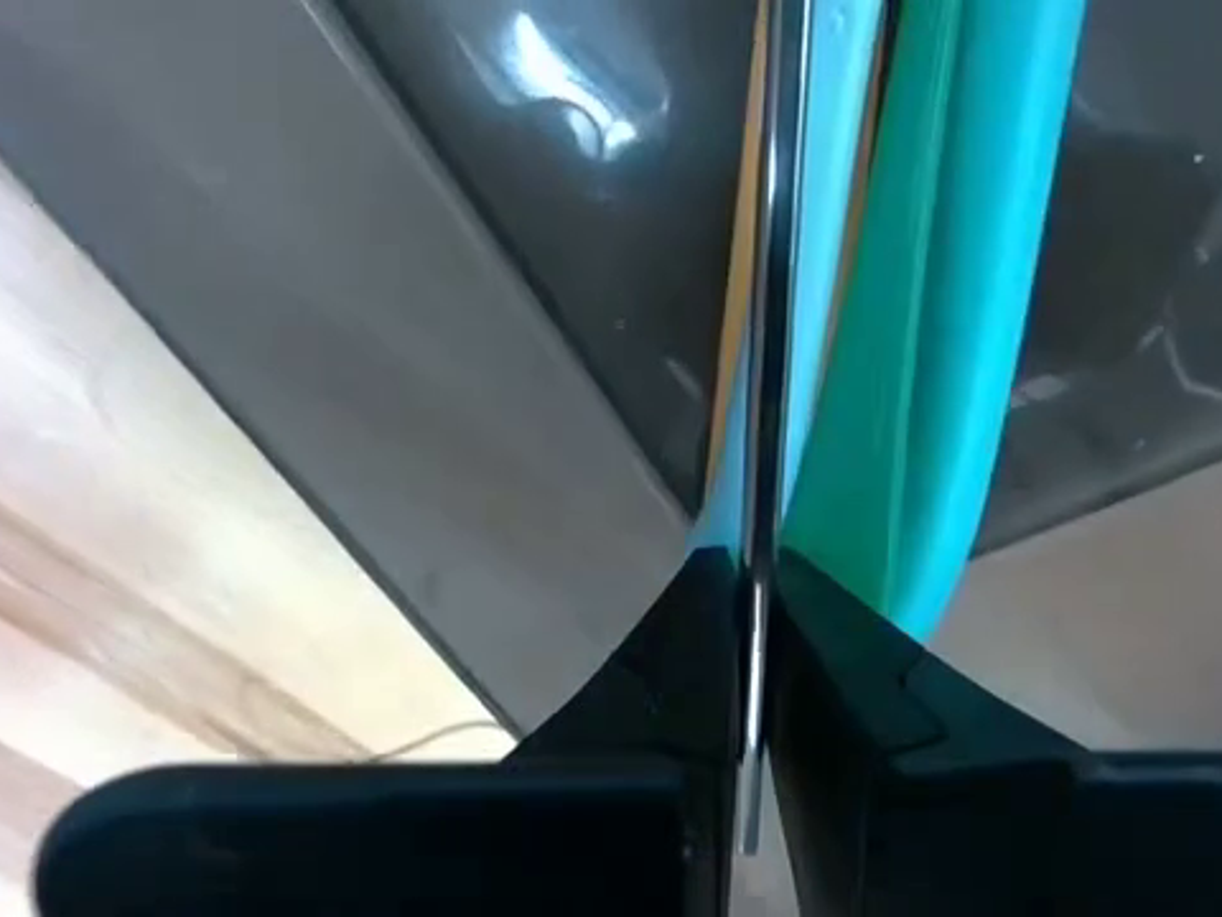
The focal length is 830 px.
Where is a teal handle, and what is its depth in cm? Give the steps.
Location: (955, 281)
Opposite edges: (850, 287), (1024, 327)
Span in pixels = √((1024 − 850)² + (327 − 287)²) = 179 px
Physical span ≈ 2.3 cm
Distance from the camera = focal length × physical span / span in pixels = 830 × 2.3 / 179 = 10.7 cm
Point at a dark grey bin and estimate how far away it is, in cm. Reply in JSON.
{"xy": [456, 230], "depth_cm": 11.8}
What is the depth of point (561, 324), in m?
0.12
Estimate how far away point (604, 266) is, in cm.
11.9
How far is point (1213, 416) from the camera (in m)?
0.12
